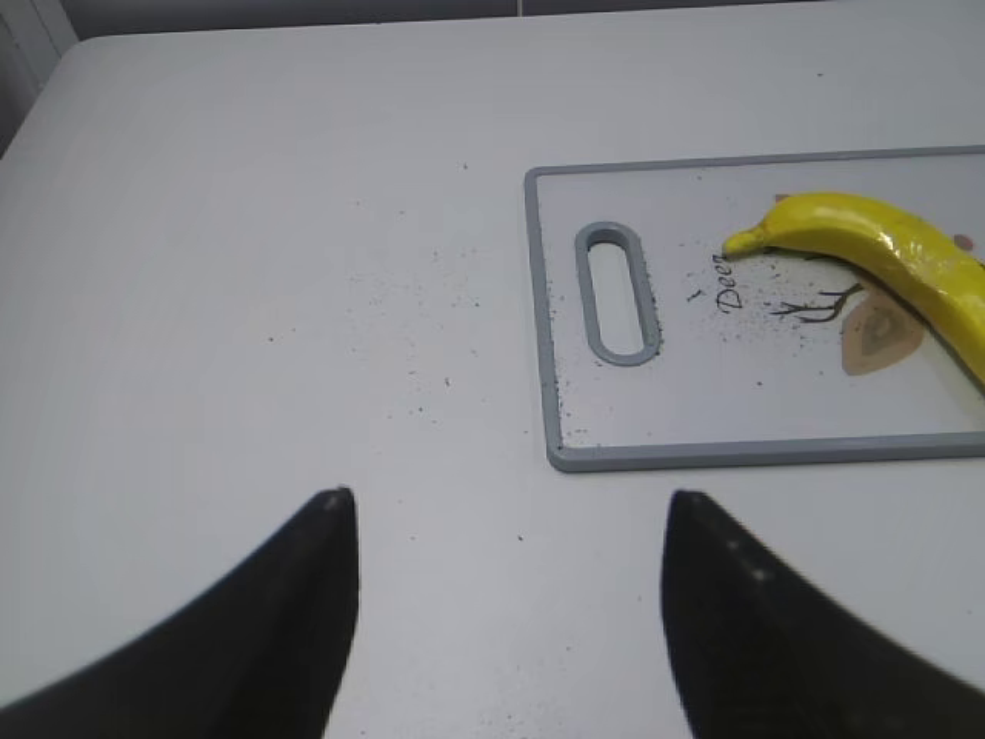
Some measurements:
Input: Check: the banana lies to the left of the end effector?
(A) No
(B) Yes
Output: (A)
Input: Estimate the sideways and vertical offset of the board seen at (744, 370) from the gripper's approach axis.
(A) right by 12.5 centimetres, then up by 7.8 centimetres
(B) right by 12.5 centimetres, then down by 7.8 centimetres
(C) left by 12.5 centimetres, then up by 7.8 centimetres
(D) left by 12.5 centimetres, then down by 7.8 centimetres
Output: (B)
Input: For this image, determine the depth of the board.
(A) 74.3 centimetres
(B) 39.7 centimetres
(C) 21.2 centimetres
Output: (B)
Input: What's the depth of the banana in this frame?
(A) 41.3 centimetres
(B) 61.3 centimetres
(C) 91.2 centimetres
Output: (A)
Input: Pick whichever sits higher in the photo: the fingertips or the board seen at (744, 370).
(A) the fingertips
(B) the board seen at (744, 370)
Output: (B)
